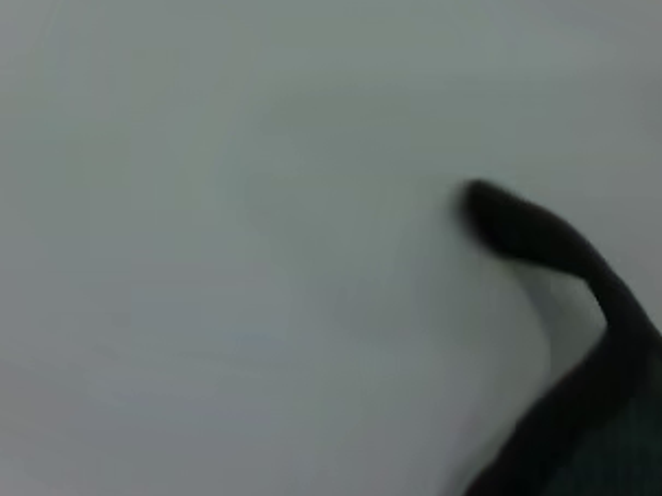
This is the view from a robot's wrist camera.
please estimate depth for the point at <372, 66>
I need it in millimetres. Just the number.
Answer: 282
What's the camera's distance to the point at <540, 466> in millimetres? Just the number.
Answer: 226
how far is the point at <527, 438> from the point at <298, 274> in real life
I need it in millimetres. Just the number.
Answer: 52
Estimate how far from the lens the point at <527, 438> is. I need it in millimetres. Just the number.
Answer: 231
How far is it from the point at <372, 66> over to the point at <610, 427> in millimetres? Just the number.
Answer: 94
Does the gap between the lens and the point at <298, 274> exceed 600 millimetres?
Answer: no
Where along the depth axis is the point at <31, 444>, counting from the camera in millimetres? Just the number.
Answer: 229
how about the point at <610, 427>, is it farther than 100 millimetres from the camera
Answer: yes
